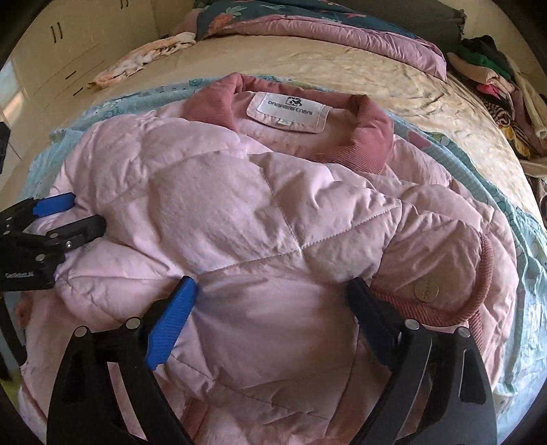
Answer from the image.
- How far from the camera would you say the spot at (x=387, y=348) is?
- Approx. 6.0 cm.
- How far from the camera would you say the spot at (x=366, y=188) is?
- Approx. 11.5 cm.
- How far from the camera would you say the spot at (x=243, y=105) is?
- Approx. 21.3 cm.
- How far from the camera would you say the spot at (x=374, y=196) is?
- Approx. 10.8 cm.
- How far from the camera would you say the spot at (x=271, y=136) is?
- Approx. 19.8 cm.
